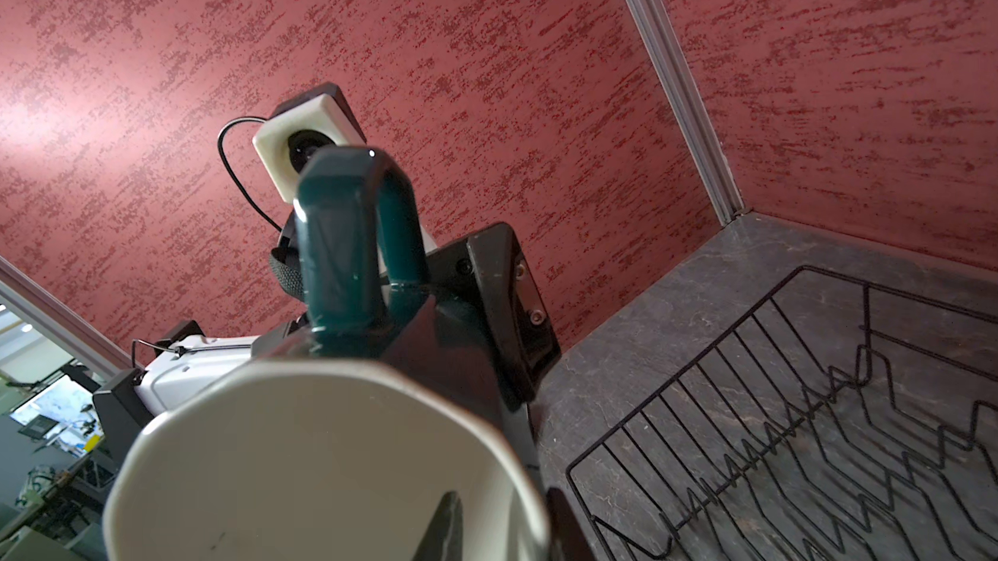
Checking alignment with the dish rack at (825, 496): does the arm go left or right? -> Looks like right.
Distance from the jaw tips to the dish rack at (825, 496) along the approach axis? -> Approx. 18.9 centimetres.
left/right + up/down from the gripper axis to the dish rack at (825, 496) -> Move 30.3 centimetres right and 23.8 centimetres down.
